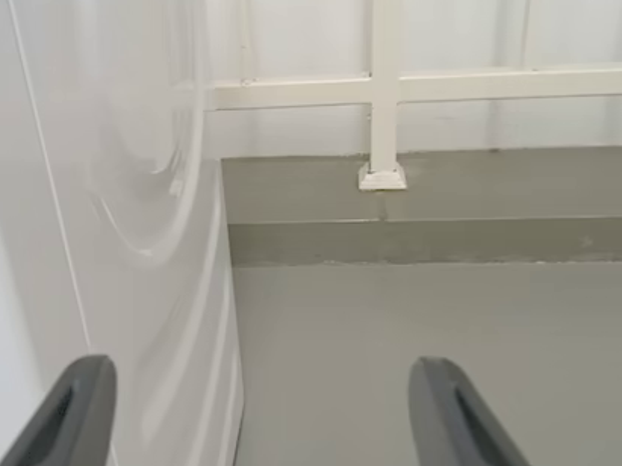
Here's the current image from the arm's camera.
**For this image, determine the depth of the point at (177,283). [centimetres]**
About 50.1 centimetres

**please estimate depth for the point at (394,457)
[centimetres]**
About 73.2 centimetres

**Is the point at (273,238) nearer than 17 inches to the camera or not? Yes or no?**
No

